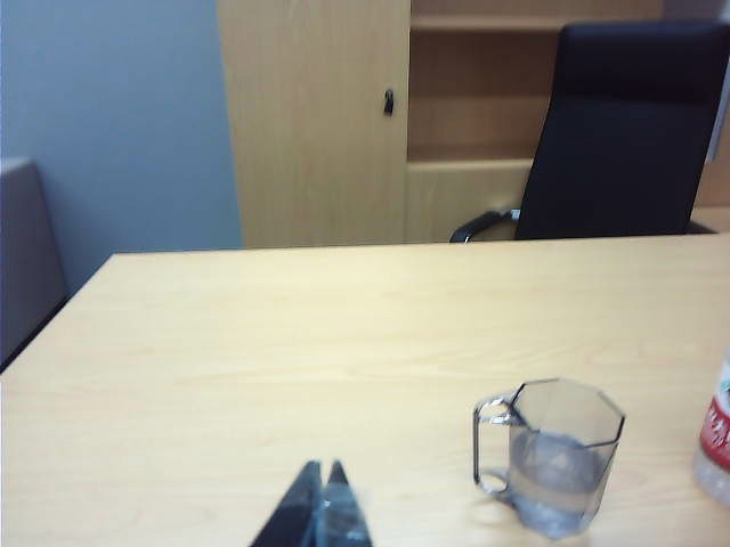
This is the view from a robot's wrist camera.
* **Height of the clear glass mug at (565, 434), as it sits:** 103 mm
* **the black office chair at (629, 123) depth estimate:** 1378 mm
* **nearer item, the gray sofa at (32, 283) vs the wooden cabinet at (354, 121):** the wooden cabinet
